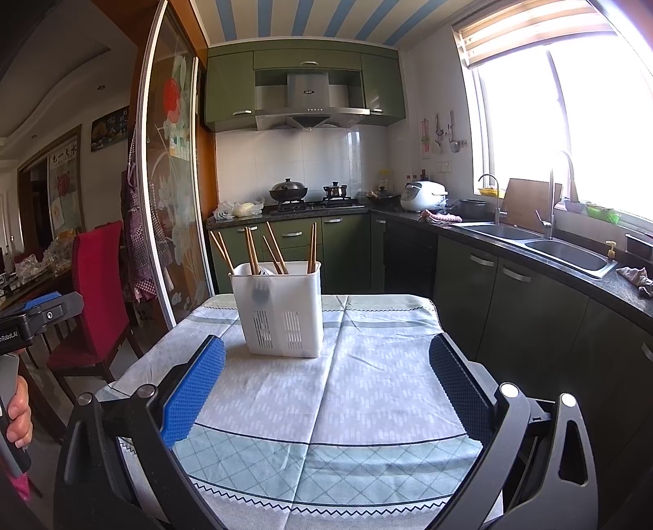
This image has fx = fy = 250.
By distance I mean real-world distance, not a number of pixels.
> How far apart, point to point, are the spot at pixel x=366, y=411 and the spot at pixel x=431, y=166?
~205.2 centimetres
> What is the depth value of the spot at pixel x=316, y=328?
Approximately 39.8 centimetres.
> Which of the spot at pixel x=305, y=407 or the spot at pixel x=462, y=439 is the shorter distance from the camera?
The spot at pixel x=462, y=439, I think.
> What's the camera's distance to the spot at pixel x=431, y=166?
About 184.7 centimetres.
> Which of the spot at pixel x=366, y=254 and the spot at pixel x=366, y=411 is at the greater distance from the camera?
The spot at pixel x=366, y=254 is more distant.
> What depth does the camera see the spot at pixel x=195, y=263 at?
Depth: 148.9 centimetres.
